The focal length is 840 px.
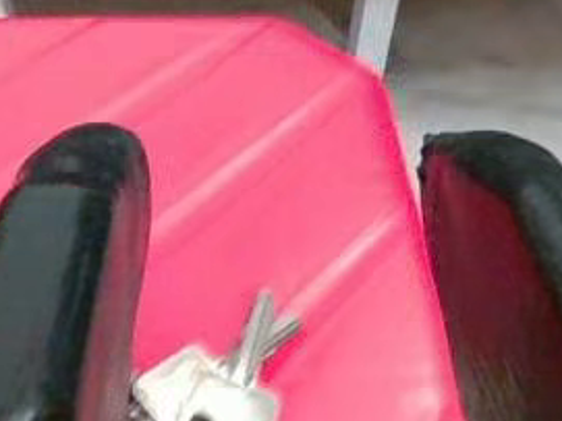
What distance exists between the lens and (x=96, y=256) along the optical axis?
66mm

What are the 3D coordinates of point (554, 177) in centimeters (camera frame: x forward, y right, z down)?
(7.6, 2.4, -0.3)

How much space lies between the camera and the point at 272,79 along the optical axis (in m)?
0.28

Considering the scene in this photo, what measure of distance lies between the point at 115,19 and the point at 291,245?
0.12 meters

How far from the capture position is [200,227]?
0.24 metres

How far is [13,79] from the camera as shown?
27.4 cm

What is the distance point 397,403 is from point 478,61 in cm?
84.8

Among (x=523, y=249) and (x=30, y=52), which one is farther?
(x=30, y=52)

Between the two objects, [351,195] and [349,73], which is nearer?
[351,195]

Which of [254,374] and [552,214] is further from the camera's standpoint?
[254,374]

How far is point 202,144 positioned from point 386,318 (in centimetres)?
8.1

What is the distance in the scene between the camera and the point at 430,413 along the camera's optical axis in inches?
7.96

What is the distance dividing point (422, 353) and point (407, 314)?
1.2cm

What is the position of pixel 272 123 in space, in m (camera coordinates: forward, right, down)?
(0.268, -0.003, -0.029)

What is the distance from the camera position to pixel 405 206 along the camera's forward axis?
0.817 ft

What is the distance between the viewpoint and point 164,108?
0.883 feet

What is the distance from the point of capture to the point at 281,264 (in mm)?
229

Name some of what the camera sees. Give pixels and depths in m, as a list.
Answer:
- keys (198, 415): 0.191 m
